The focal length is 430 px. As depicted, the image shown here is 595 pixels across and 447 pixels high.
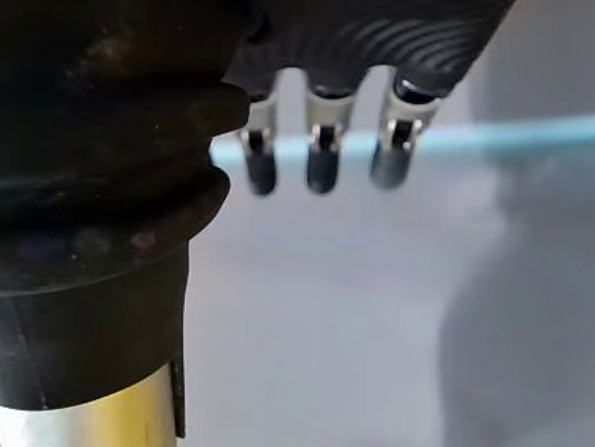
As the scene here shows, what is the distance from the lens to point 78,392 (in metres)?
0.076

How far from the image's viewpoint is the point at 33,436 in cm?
7.9

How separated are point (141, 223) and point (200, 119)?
1.8 centimetres

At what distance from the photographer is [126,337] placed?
7.5 centimetres

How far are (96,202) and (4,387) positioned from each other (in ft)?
0.145

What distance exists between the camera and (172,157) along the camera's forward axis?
6.4 cm

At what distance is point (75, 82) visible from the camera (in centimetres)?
5.2

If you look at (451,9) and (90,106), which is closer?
(90,106)

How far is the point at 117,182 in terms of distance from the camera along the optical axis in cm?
5.9

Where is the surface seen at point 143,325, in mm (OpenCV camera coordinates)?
(-29, 19, 76)

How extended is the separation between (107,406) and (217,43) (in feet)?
0.229

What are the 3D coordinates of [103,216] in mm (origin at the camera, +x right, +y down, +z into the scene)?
(-28, -1, 60)

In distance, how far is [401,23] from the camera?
3.15 inches

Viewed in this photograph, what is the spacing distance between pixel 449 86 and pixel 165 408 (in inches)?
3.85

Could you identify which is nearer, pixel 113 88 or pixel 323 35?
pixel 113 88

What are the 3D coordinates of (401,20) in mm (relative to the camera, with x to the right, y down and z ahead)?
(19, -37, 80)

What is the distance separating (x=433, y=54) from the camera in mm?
89

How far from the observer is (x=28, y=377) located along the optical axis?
7.3 centimetres

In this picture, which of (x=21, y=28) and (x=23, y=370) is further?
(x=23, y=370)

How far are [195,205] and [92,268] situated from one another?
0.061ft
